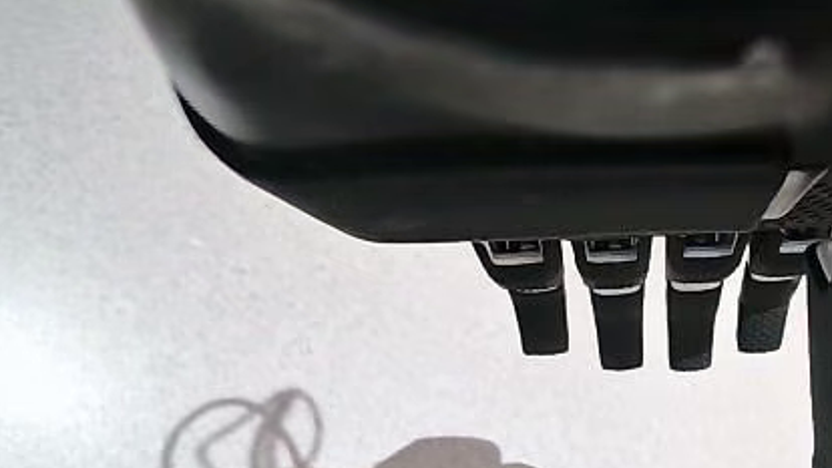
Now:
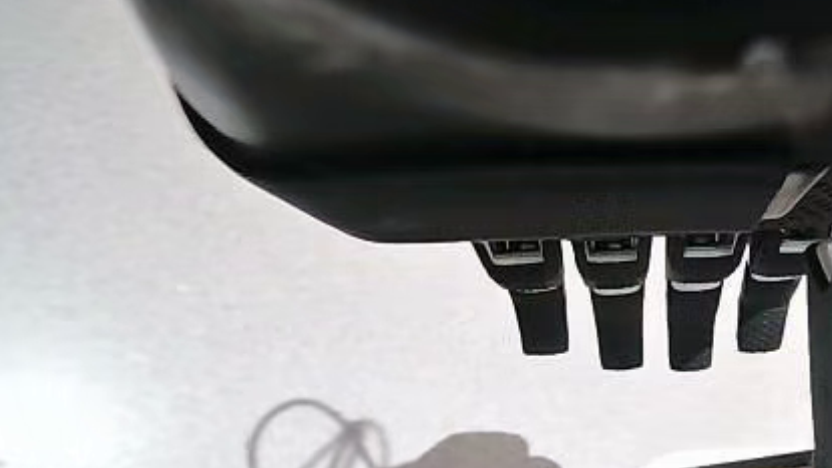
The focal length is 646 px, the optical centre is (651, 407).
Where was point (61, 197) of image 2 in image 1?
[84, 122]
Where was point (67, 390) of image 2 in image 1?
[31, 324]
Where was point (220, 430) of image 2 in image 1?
[193, 400]
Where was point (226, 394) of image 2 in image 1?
[210, 362]
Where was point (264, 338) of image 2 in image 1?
[267, 309]
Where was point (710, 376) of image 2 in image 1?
[737, 440]
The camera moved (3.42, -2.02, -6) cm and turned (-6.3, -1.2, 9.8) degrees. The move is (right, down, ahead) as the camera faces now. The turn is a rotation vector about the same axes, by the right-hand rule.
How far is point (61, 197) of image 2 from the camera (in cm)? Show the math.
Match in image 1: (84, 122)
Lens distortion: small
Corrected for the turn = (84, 122) rotated by (6.3, 1.2, -9.8) degrees = (34, 145)
Shift in y = 145 − 197 = -52 px
Pixels from centre = 145 − 407 = -262 px
Depth = (focal length × move down − pixels from centre × move ahead) / shift = (646 × (-2.02) − (-262) × (-6)) / (-52) = (-1304.92 − 1572) / (-52) = -2876.92 / (-52) = 55.3 cm
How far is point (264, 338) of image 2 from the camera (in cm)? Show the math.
Match in image 1: (267, 309)
Lens distortion: small
Corrected for the turn = (267, 309) rotated by (6.3, 1.2, -9.8) degrees = (262, 304)
Shift in y = 304 − 338 = -34 px
Pixels from centre = 304 − 407 = -103 px
Depth = (focal length × move down − pixels from centre × move ahead) / shift = (646 × (-2.02) − (-103) × (-6)) / (-34) = (-1304.92 − 618) / (-34) = -1922.92 / (-34) = 56.6 cm
